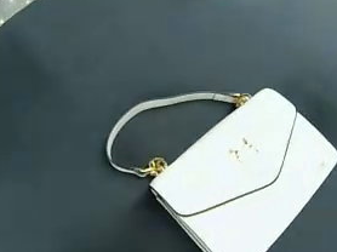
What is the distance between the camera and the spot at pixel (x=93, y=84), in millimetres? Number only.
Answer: 369
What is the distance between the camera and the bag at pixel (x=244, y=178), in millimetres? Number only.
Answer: 254
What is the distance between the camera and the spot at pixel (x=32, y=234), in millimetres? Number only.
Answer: 277
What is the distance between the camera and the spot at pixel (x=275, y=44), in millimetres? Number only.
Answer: 423
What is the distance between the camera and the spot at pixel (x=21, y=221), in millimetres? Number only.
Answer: 284
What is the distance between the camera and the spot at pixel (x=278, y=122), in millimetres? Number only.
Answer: 287
